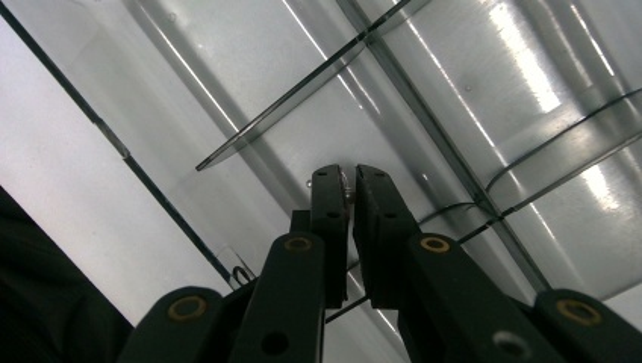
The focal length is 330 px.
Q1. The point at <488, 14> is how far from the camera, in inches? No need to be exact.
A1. Its depth is about 4 inches.

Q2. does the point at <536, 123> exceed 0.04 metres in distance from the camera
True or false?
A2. true

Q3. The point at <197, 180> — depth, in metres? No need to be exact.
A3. Looks like 0.12 metres.

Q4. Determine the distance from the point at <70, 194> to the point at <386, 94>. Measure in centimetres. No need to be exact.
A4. 12 centimetres or so.

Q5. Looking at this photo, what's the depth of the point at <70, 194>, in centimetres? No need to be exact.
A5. The point at <70, 194> sits about 12 centimetres away.

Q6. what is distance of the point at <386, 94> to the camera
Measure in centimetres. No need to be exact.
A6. Somewhere near 10 centimetres.

